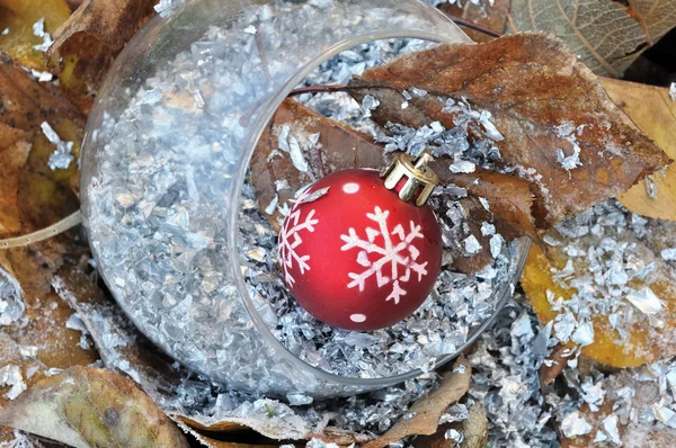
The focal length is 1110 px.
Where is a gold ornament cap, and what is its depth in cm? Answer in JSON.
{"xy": [411, 176], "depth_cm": 28.0}
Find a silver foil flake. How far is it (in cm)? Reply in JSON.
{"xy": [60, 151], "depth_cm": 35.1}
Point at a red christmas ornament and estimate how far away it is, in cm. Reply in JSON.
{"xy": [364, 245], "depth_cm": 27.8}
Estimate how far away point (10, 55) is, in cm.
34.6
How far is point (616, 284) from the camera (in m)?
0.33
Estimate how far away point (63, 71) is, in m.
0.34
